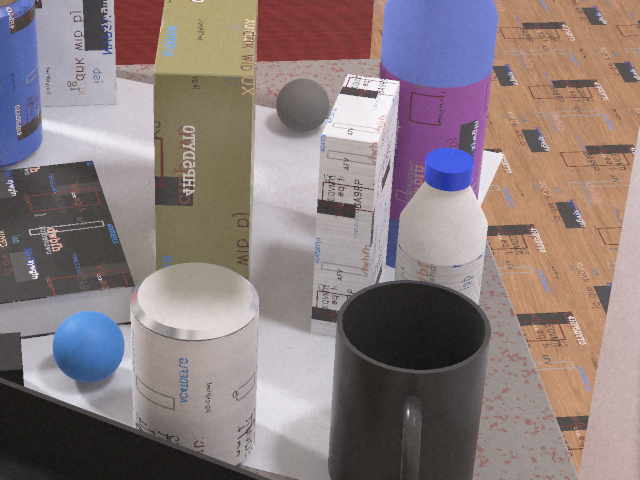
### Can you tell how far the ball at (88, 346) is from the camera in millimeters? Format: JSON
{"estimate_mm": 1024}

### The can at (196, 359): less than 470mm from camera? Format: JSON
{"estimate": false}

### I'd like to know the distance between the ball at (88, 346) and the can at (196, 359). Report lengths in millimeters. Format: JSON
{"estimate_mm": 121}

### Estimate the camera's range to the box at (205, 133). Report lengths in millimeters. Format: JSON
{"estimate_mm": 1011}

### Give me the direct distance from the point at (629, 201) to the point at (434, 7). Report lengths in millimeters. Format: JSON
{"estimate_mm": 561}

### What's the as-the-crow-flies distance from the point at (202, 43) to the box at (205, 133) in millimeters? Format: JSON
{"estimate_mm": 57}

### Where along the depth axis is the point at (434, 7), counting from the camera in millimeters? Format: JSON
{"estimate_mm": 1062}

